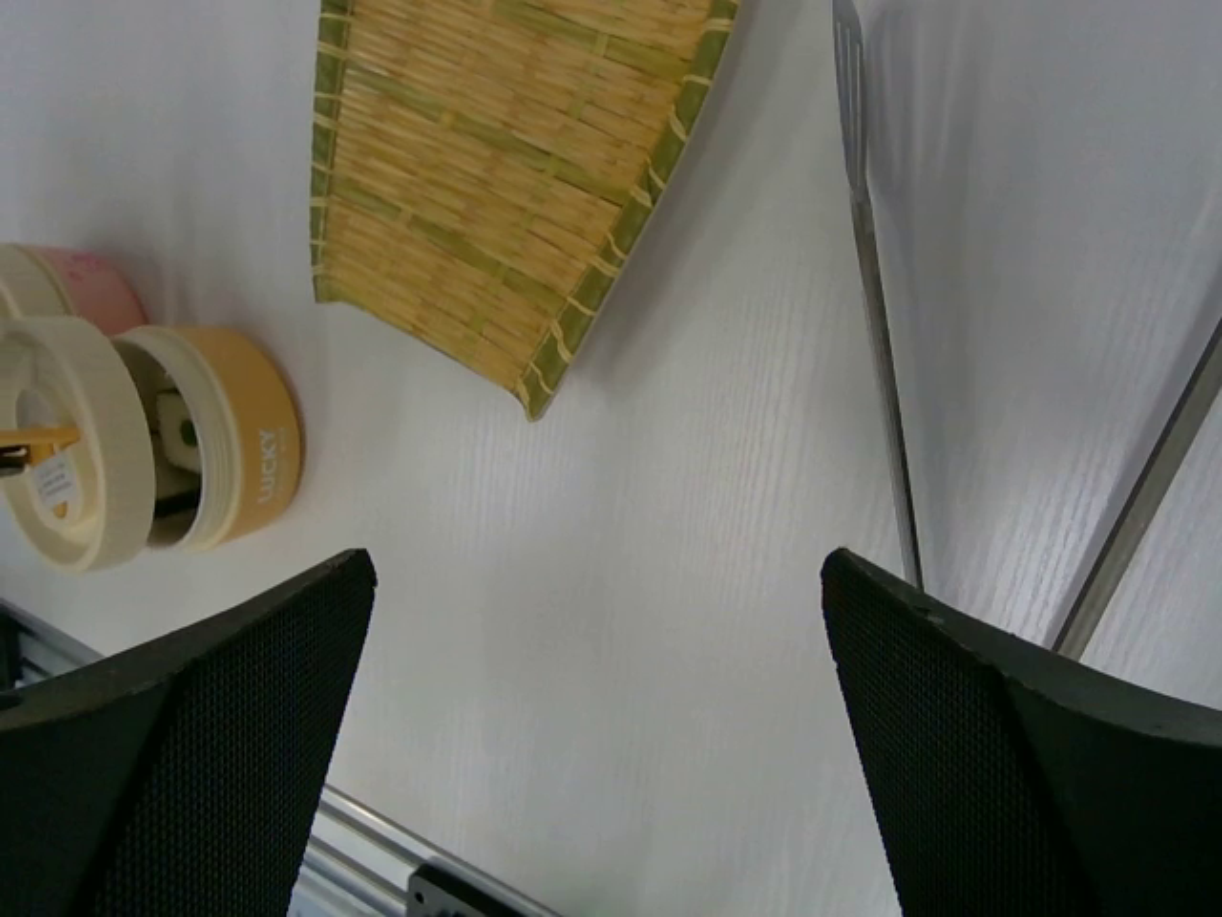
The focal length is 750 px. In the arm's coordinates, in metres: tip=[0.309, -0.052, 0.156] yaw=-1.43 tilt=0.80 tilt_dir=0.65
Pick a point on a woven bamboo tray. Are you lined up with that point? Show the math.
Woven bamboo tray: at (503, 138)
Going straight down, the gripper lands at: (774, 453)
Error right in the picture ≈ -0.109 m
Error up in the picture ≈ 0.116 m
Picture right, in the arm's axes = (cos(yaw), sin(yaw)) = (cos(-1.43), sin(-1.43)) = (0.140, -0.990)
Picture up, in the arm's axes = (-sin(yaw), cos(yaw)) = (0.990, 0.140)
Move = error right × picture right + error up × picture up = -0.109 × (0.140, -0.990) + 0.116 × (0.990, 0.140) = (0.100, 0.124) m
Target = tip + move = (0.309, -0.052) + (0.100, 0.124) = (0.409, 0.072) m
Length of the move = √(0.100² + 0.124²) = 0.159 m
Lined up (within 0.02 m)? 0.159 ≥ 0.02, so no
